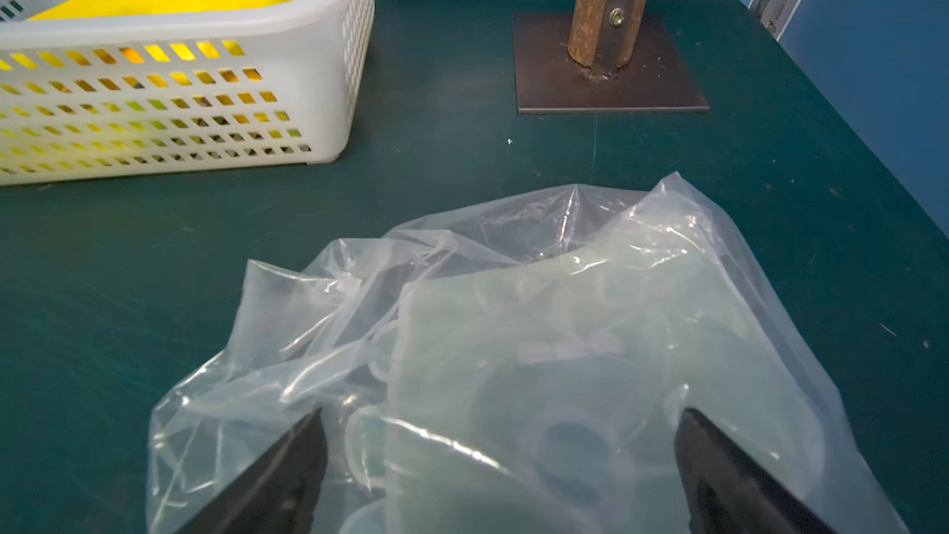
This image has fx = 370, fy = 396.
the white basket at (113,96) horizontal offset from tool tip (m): 0.211 to the left
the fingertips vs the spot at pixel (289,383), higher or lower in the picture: lower
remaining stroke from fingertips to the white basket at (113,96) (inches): 6.0
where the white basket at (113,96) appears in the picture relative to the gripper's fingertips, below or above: above
